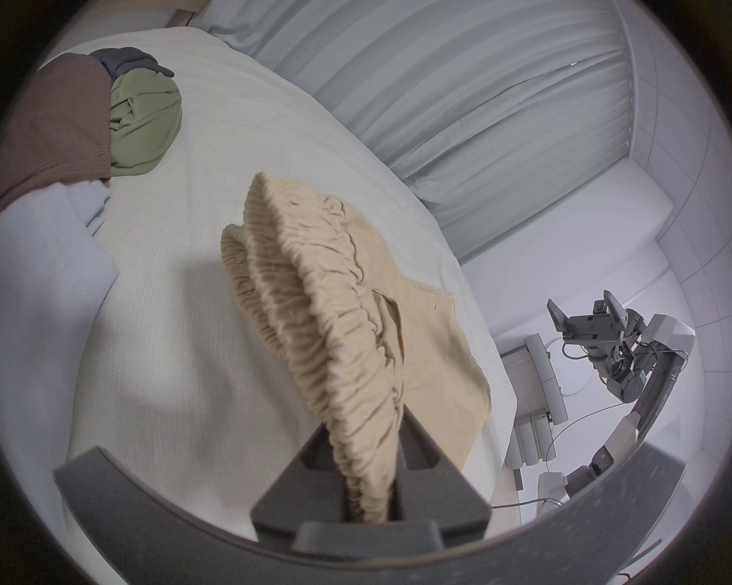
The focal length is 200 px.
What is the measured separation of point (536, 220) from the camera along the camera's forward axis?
1538mm

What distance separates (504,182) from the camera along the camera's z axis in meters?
1.216

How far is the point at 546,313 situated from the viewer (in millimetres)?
1794

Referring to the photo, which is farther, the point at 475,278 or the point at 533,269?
the point at 475,278

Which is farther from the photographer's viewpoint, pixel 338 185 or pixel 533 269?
pixel 533 269

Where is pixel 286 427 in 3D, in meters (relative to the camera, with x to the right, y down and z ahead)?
(-0.048, 0.083, 0.102)

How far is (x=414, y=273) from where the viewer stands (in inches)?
15.11

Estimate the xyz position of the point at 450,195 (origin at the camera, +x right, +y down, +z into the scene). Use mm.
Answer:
(631, -726, 1317)

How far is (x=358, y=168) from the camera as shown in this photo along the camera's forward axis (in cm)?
50.4

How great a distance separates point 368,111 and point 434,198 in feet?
2.499

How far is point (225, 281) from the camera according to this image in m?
0.118

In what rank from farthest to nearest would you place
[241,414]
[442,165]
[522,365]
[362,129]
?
[522,365], [442,165], [362,129], [241,414]

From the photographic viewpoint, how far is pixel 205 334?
94 mm

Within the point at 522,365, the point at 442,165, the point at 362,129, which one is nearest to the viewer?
the point at 362,129

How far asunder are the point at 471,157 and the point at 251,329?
1.523 metres

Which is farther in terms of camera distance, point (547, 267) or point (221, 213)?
point (547, 267)

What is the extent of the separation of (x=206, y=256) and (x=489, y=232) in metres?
2.137

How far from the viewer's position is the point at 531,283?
155.2 cm

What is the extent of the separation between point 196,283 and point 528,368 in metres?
2.833

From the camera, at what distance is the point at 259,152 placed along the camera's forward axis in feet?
0.658

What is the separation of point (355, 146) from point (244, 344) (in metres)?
0.847

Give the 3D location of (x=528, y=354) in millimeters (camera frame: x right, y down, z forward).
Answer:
(1915, 713, 1857)

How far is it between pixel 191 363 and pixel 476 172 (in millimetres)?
1639
